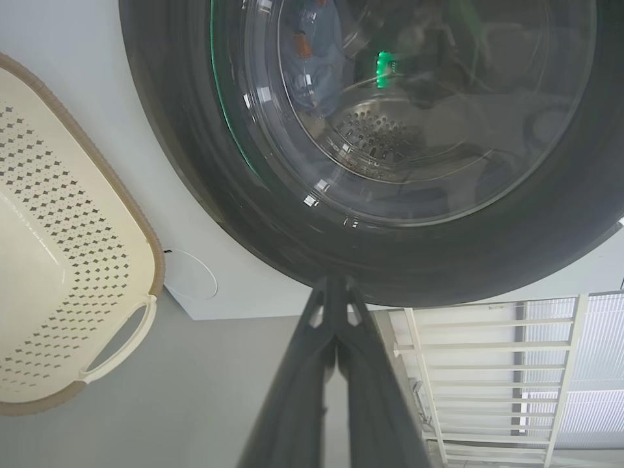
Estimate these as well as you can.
closer: the surface at (x=387, y=290) or the surface at (x=247, y=302)	the surface at (x=387, y=290)
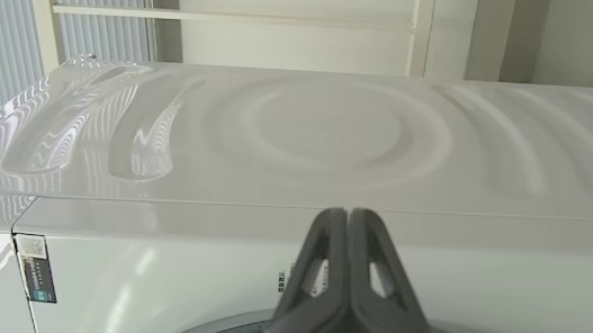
closer: the surface at (x=505, y=179) or the surface at (x=501, y=64)	the surface at (x=505, y=179)
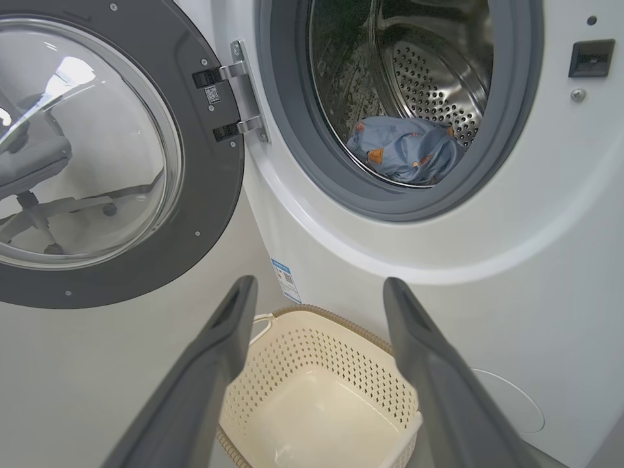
closer: the surface at (x=589, y=156) or the surface at (x=387, y=391)	the surface at (x=589, y=156)
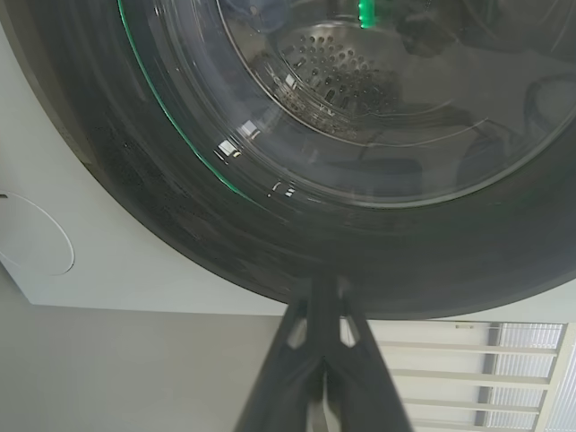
closer: the surface at (x=2, y=210) or the surface at (x=323, y=261)	the surface at (x=323, y=261)
